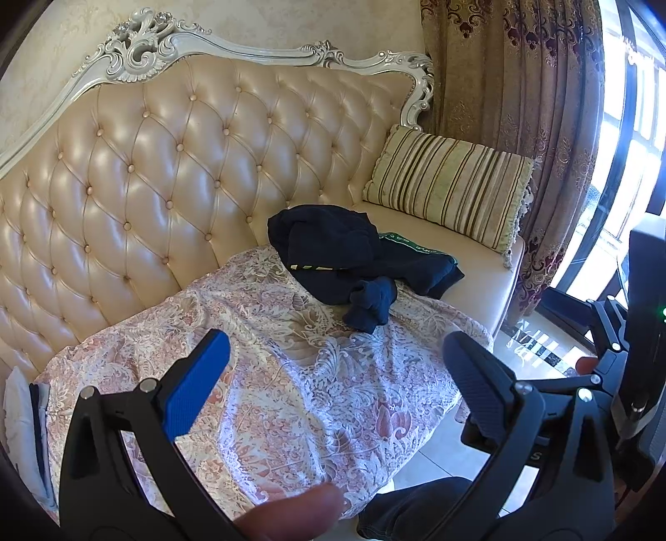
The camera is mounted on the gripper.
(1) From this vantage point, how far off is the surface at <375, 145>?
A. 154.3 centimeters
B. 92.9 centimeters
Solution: B. 92.9 centimeters
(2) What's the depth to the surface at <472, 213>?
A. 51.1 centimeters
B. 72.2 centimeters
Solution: B. 72.2 centimeters
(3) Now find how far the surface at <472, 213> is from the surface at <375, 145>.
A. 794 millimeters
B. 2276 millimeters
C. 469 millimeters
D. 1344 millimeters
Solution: C. 469 millimeters
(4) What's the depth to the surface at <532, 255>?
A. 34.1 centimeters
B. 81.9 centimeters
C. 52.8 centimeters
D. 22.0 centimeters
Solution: B. 81.9 centimeters
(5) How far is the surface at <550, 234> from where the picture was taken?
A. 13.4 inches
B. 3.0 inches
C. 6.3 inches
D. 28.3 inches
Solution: D. 28.3 inches
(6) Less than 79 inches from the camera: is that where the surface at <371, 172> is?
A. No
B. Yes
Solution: B. Yes
